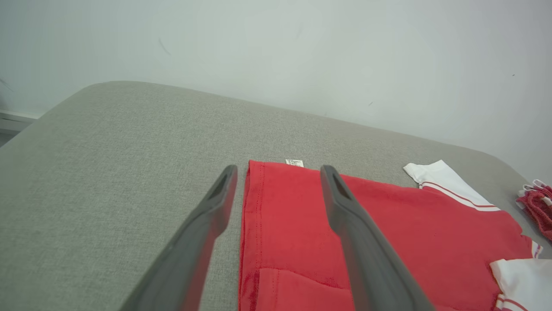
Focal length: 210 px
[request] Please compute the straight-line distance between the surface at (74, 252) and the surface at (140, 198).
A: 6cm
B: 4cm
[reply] A
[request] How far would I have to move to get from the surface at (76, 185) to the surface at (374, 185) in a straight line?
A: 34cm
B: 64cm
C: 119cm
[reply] A
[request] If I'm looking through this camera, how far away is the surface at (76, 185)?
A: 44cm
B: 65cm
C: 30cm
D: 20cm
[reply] D
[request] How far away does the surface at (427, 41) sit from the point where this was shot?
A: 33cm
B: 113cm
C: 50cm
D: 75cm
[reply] C
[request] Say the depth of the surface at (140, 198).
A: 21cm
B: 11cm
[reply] A
